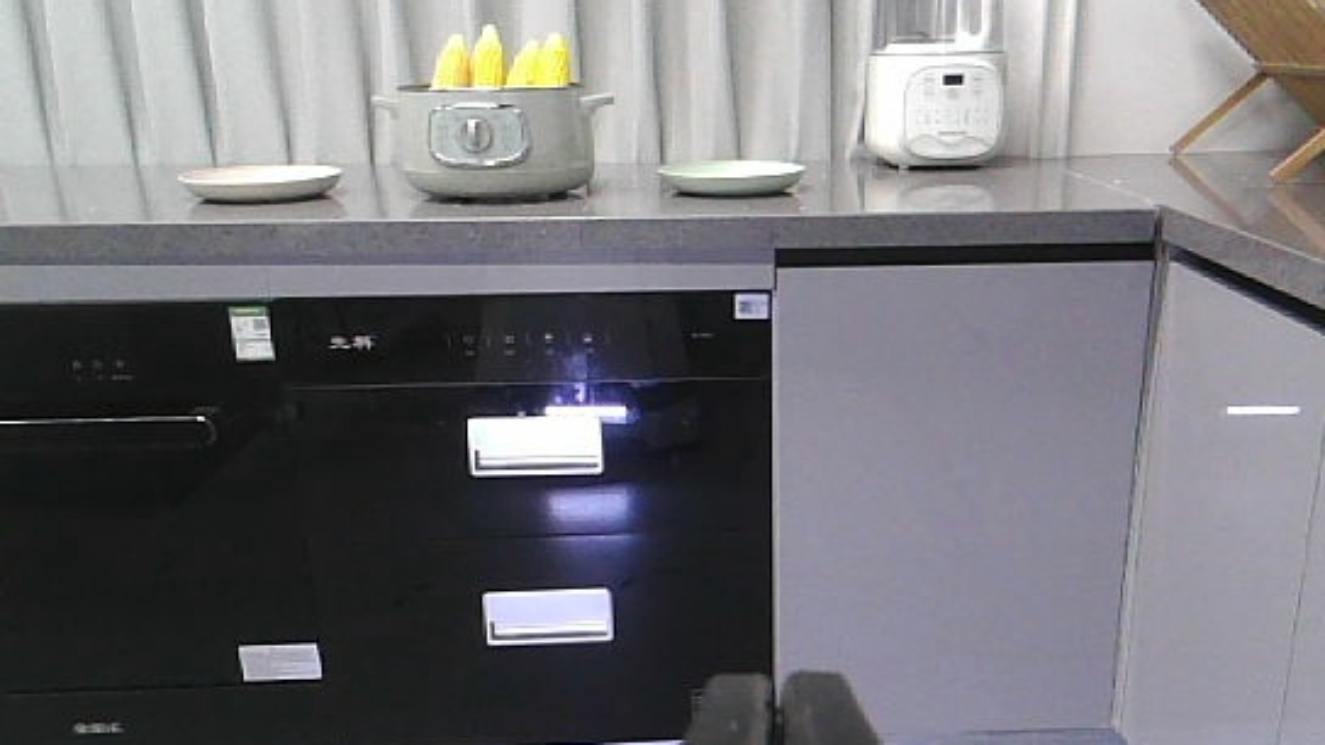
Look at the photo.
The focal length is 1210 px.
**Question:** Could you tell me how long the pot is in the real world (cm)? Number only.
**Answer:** 24

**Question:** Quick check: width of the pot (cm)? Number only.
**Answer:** 13

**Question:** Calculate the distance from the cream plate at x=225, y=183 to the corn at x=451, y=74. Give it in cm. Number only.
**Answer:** 32

